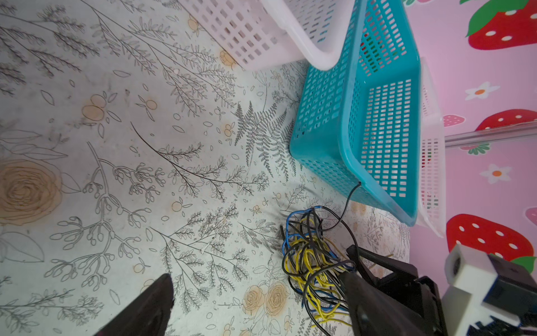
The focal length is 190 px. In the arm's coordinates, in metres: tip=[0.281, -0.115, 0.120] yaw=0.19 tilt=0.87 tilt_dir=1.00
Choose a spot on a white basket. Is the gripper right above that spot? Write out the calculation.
White basket: pixel (306, 19)
Where the gripper would land: (183, 244)
Error right in the image ≈ 0.108 m
Error up in the image ≈ 0.238 m
Image right, in the arm's axes = (cos(yaw), sin(yaw)) = (cos(0.19), sin(0.19)) = (0.982, 0.189)
Image up, in the arm's axes = (-sin(yaw), cos(yaw)) = (-0.189, 0.982)
Move = error right × image right + error up × image up = 0.108 × (0.982, 0.189) + 0.238 × (-0.189, 0.982) = (0.061, 0.254) m
New position = tip + move = (0.281, -0.115) + (0.061, 0.254) = (0.342, 0.139) m
Distance to move = √(0.061² + 0.254²) = 0.261 m
Lined up (within 0.02 m)? 0.261 ≥ 0.02, so no
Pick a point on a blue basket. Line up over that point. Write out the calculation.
Blue basket: pixel (355, 140)
Where the gripper would land: (183, 244)
Error right in the image ≈ 0.351 m
Error up in the image ≈ 0.159 m
Image right, in the arm's axes = (cos(yaw), sin(yaw)) = (cos(0.19), sin(0.19)) = (0.982, 0.189)
Image up, in the arm's axes = (-sin(yaw), cos(yaw)) = (-0.189, 0.982)
Move = error right × image right + error up × image up = 0.351 × (0.982, 0.189) + 0.159 × (-0.189, 0.982) = (0.315, 0.222) m
New position = tip + move = (0.281, -0.115) + (0.315, 0.222) = (0.596, 0.107) m
Distance to move = √(0.315² + 0.222²) = 0.385 m
Lined up already (within 0.02 m)? 0.385 ≥ 0.02, so no
